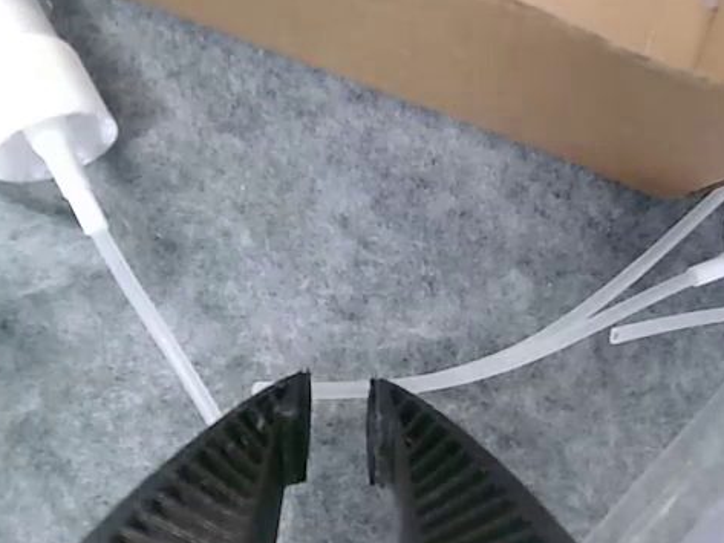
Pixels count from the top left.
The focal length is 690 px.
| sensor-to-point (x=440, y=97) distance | 5 inches. |
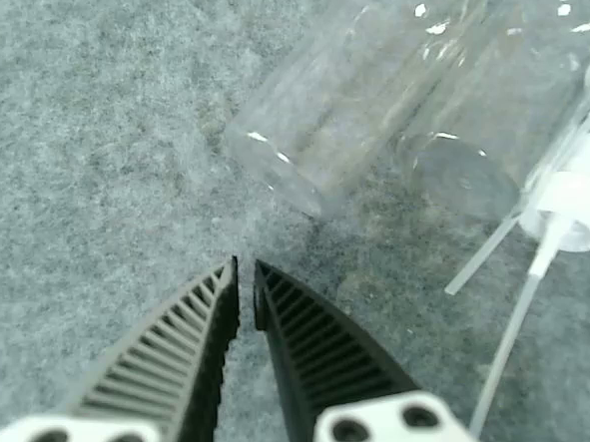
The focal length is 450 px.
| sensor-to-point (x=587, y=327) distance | 6 inches. |
